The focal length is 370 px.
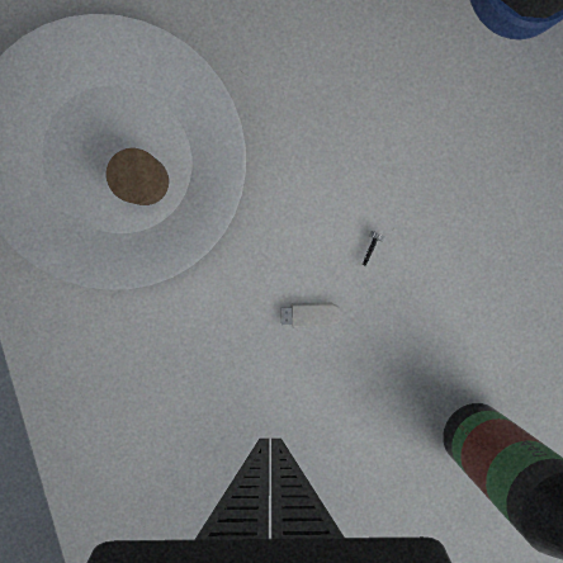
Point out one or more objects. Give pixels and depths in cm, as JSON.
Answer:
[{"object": "plug", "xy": [311, 315], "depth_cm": 30.8}, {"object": "bottle", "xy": [542, 495], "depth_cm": 24.2}, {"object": "bolt", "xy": [372, 246], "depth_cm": 30.5}, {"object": "plate", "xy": [71, 136], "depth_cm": 27.5}, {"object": "cylinder", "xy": [137, 176], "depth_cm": 25.9}]

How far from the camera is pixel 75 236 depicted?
0.921ft

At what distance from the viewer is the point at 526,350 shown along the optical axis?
1.115 ft

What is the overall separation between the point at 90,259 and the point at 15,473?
946mm

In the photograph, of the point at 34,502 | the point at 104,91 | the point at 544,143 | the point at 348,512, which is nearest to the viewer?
the point at 104,91

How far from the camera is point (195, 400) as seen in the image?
31.6cm

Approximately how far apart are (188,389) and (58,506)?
14.6cm

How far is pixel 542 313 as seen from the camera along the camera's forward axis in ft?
1.104

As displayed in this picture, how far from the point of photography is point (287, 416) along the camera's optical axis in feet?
1.070

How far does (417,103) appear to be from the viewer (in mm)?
300

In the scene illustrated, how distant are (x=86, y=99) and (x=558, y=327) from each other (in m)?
0.439

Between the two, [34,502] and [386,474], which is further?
[34,502]

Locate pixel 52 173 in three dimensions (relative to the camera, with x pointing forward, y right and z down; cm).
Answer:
(27.7, -17.3, -8.2)

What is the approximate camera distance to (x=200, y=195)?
0.935 feet

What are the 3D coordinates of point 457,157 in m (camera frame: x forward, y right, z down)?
(0.310, 0.147, -0.104)

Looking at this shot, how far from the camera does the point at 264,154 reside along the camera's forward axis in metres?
0.294

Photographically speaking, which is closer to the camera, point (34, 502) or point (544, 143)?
point (544, 143)

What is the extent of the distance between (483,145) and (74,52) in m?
0.326
